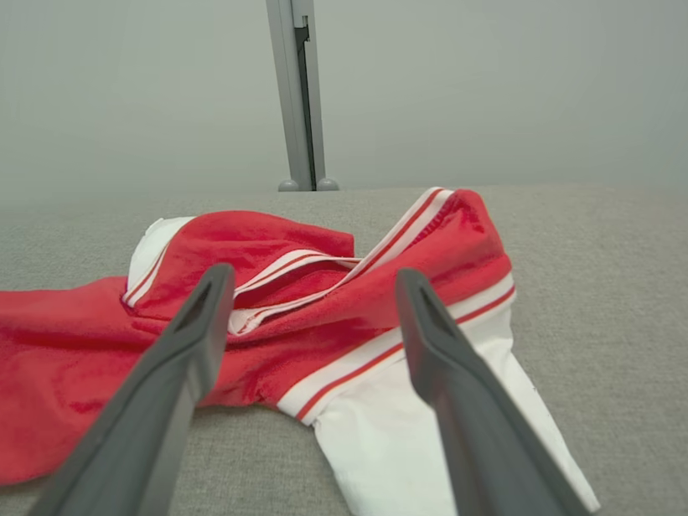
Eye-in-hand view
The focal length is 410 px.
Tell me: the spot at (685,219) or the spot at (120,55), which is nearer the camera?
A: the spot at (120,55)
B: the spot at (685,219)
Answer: B: the spot at (685,219)
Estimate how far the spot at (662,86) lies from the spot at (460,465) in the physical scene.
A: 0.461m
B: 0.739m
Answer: B: 0.739m
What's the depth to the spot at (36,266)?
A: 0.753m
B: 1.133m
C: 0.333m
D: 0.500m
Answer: C: 0.333m
